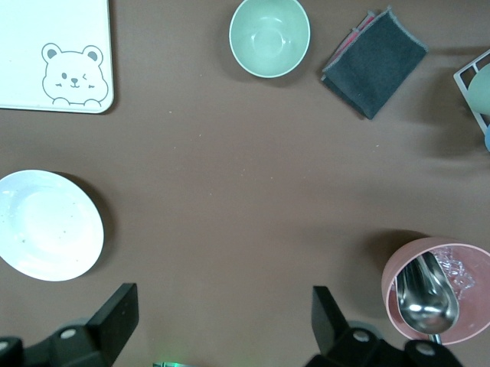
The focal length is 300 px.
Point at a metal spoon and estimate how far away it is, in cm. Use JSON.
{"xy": [427, 301], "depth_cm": 51.8}
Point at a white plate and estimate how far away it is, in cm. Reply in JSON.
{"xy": [51, 229], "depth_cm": 58.4}
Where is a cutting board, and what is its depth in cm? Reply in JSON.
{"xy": [55, 41], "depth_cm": 49.6}
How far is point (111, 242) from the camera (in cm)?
59.4
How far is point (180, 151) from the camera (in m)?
0.542
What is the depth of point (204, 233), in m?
0.582
